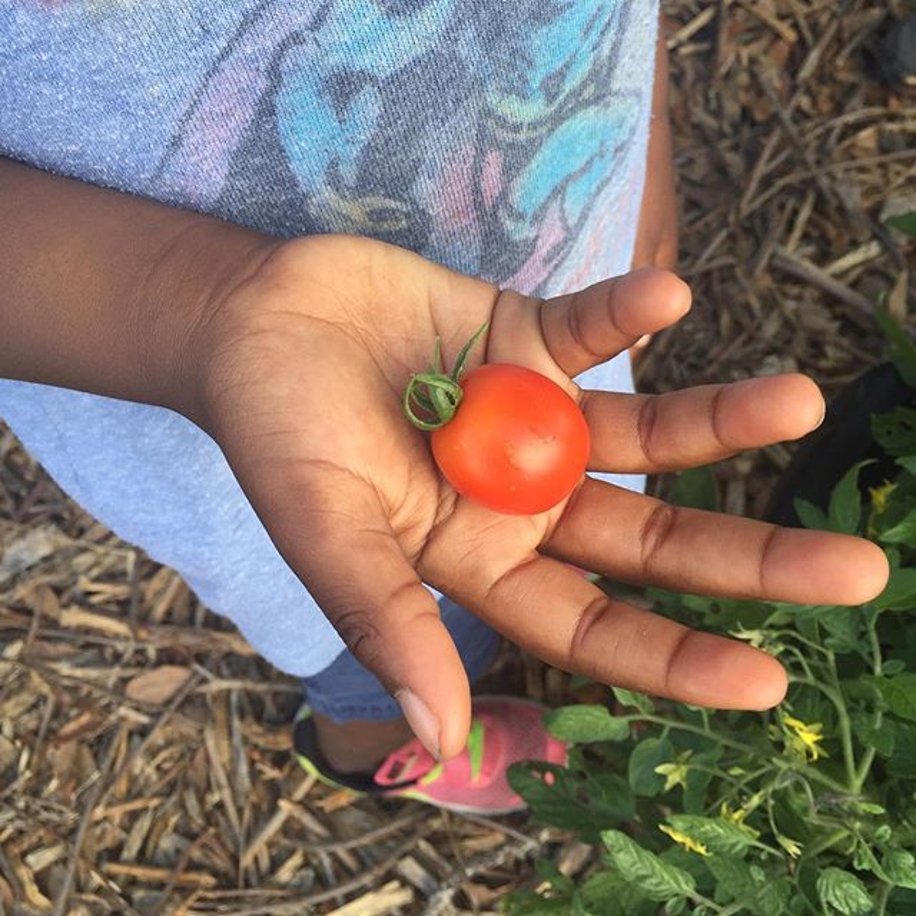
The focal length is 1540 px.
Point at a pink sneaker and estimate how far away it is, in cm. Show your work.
Location: (457, 775)
Opposite edges: (308, 772), (566, 749)
Apparent size = √((566 - 308)² + (772 - 749)²) = 259 px
Real size ≈ 18.5 cm
Depth = focal length × real size / apparent size = 1540 × 18.5 / 259 = 110.0 cm
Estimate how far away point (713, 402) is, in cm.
70.0
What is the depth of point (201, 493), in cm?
82.8
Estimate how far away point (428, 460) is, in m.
0.73
